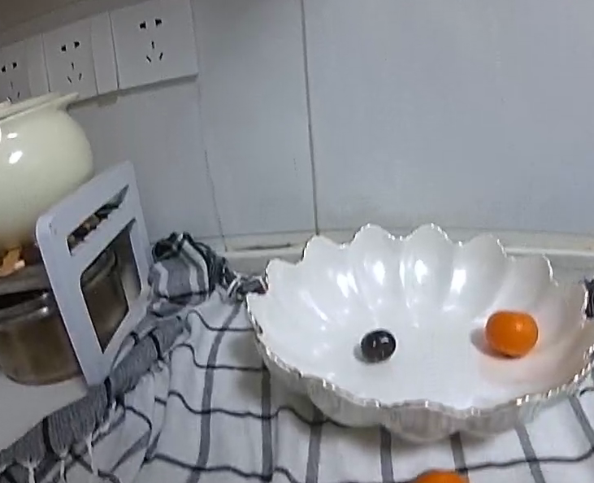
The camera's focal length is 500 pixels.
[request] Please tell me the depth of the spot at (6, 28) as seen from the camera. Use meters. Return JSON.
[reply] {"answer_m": 0.468}
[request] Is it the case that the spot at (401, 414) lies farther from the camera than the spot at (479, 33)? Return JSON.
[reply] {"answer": false}
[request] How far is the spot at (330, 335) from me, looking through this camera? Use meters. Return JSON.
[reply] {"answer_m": 0.430}
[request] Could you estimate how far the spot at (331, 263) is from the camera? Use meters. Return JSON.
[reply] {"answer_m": 0.481}
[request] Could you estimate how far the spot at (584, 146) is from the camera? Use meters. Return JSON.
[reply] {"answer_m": 0.470}
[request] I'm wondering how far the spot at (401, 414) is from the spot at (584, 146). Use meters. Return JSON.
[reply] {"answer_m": 0.380}
